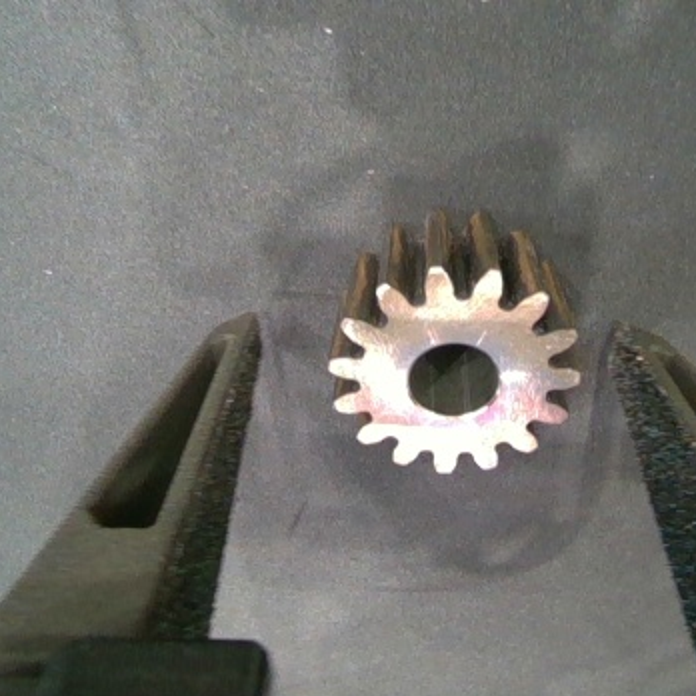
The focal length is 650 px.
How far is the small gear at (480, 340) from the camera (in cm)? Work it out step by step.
Actual span ≈ 3.8 cm
Opposite edges: (334, 348), (577, 336)
Apparent span = √((577 - 334)² + (348 - 336)²) = 243 px
Distance from the camera = focal length · actual span / apparent span = 650 · 3.8 / 243 = 10.2 cm
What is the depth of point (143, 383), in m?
0.143
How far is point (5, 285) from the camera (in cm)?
13.0
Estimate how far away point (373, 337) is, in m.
0.101
